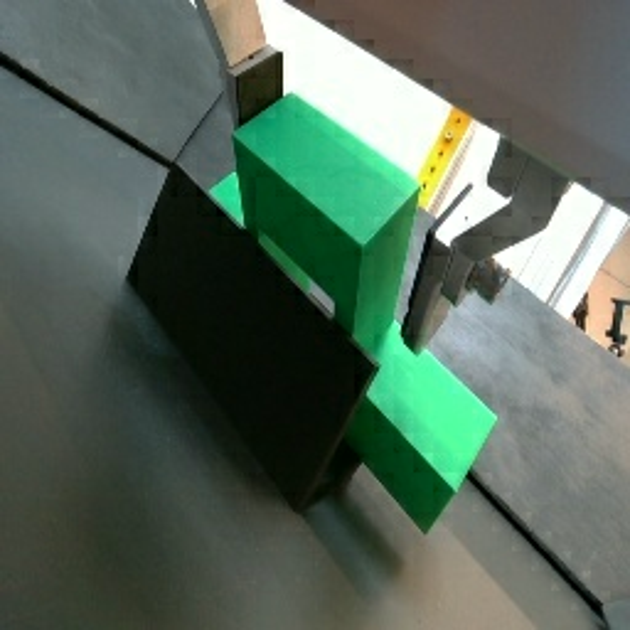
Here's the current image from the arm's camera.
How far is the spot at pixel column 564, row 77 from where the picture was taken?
76 mm.
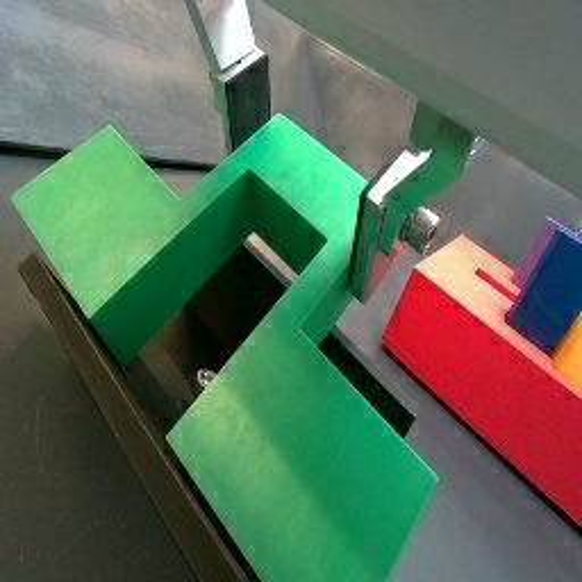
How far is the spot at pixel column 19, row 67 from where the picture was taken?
239 mm.
